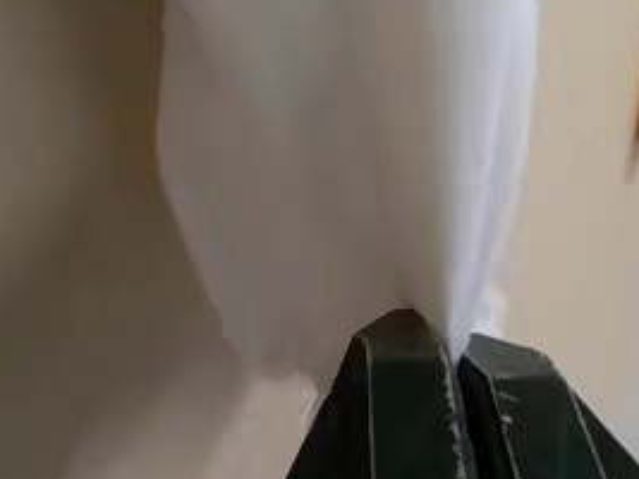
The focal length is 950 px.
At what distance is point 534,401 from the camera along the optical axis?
71 mm

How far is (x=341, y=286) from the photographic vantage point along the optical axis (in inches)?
3.59

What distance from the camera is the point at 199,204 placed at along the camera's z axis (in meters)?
0.10

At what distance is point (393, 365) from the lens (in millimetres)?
74

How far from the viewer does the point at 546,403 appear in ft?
0.23

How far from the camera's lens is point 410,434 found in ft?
0.22
